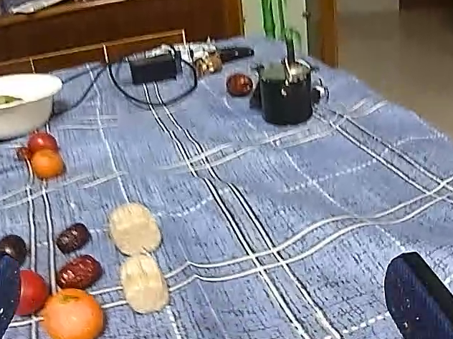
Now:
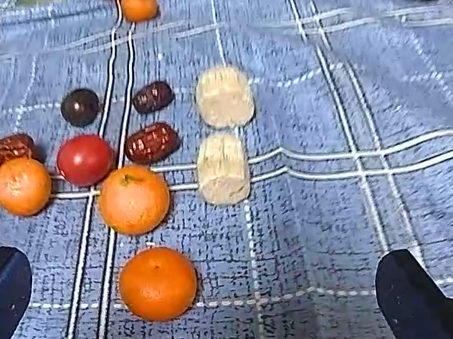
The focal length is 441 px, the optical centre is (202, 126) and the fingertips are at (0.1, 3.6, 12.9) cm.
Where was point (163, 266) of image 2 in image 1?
out of view
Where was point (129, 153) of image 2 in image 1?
[61, 283]
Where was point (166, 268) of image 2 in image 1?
out of view
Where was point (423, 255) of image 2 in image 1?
[325, 316]
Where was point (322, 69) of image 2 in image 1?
[213, 195]
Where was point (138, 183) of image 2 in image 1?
[76, 300]
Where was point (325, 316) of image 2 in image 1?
out of view
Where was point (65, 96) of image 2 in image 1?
out of view
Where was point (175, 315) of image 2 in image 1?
out of view
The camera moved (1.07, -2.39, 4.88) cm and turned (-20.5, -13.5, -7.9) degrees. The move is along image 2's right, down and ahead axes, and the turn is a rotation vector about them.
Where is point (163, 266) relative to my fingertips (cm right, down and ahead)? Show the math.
Match in image 1: out of view, so can't triangulate
Depth by eye: about 18.3 cm
Right of the camera: about -1.7 cm
Down from the camera: about 6.0 cm
From the fingertips = (right, down, depth) - fingertips = (-1.7, 6.0, 18.3) - (0.1, 3.6, 12.9) = (-1.8, 2.4, 5.4) cm
If I closed now, would that point be between the fingertips? no
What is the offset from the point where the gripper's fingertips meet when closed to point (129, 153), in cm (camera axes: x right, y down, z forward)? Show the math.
Match in image 1: (61, 283)
Lens distortion: too large to triangulate
Depth by eye: about 25.2 cm
Right of the camera = (x - centre x) * depth / focal length = (129 - 202) * 25.2 / 441 = -4.2 cm
Down from the camera = (y - centre y) * depth / focal length = (153 - 126) * 25.2 / 441 = 1.5 cm
From the fingertips = (right, down, depth) - fingertips = (-4.2, 1.5, 25.2) - (0.1, 3.6, 12.9) = (-4.3, -2.1, 12.3) cm
If I closed now, would that point be between the fingertips? no
